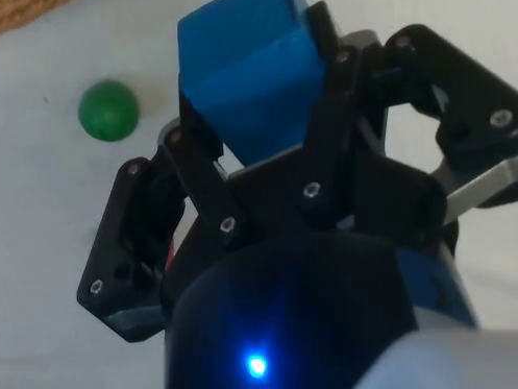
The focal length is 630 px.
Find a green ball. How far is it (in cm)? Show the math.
Location: (108, 113)
Edges: (78, 111), (139, 111)
Size in the image = 139 - 78 = 61 px
Real size ≈ 4.3 cm
Depth = focal length · real size / size in the image = 630 · 4.3 / 61 = 44.4 cm
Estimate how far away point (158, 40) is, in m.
0.45
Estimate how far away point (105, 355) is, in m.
0.72
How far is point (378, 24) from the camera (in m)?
0.44
